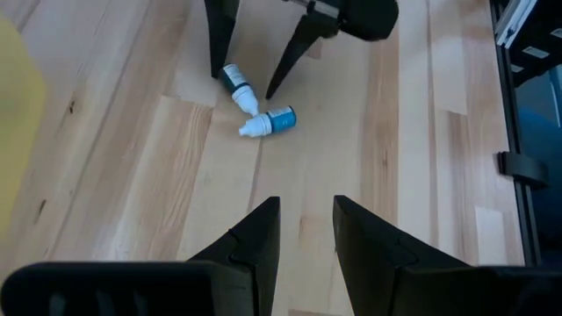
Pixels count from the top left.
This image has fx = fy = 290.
- What distance is there between point 467,169 and point 157,57? (Unit: metres)
= 0.315
- Which sits further from the lens, point 184,84 or point 467,169?
= point 467,169
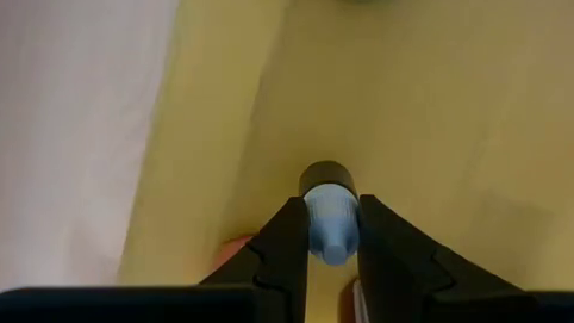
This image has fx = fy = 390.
- What distance is there between point 198,182 and point 393,235? (Unit: metres)
= 0.083
- Which sits further from the lens, point 393,278 or point 350,203?
= point 350,203
